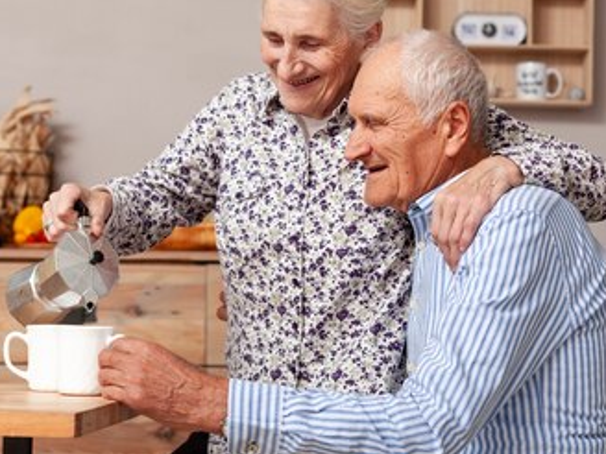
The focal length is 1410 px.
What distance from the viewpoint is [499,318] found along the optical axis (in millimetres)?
1579

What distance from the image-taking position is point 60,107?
13.5ft

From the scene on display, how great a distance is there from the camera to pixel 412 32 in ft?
6.08

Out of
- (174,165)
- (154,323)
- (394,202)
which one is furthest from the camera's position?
(154,323)

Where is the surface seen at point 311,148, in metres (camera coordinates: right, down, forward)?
(0.01, -0.12, 2.12)

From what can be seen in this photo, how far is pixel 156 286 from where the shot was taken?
347 cm

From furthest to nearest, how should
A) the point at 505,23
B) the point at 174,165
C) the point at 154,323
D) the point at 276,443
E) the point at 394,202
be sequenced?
1. the point at 505,23
2. the point at 154,323
3. the point at 174,165
4. the point at 394,202
5. the point at 276,443

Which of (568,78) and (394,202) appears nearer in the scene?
(394,202)

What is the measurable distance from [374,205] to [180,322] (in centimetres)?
161

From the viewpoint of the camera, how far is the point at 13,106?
13.3 feet

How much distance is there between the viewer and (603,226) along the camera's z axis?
420cm

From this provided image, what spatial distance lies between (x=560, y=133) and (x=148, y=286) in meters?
1.43

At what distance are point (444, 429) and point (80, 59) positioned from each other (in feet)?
9.23

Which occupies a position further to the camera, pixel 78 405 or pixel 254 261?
pixel 254 261

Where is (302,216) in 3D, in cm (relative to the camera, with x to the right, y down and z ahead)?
(0, -2, 208)

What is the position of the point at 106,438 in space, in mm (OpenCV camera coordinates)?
(-480, 516, 3431)

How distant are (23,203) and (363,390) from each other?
2.05 m

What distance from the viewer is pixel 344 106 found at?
2.14 m

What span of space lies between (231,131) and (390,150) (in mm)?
437

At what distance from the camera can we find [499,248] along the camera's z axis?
1606mm

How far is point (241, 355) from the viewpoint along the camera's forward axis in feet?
7.02

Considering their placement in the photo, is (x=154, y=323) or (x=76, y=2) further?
(x=76, y=2)

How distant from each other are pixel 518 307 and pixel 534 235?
9cm
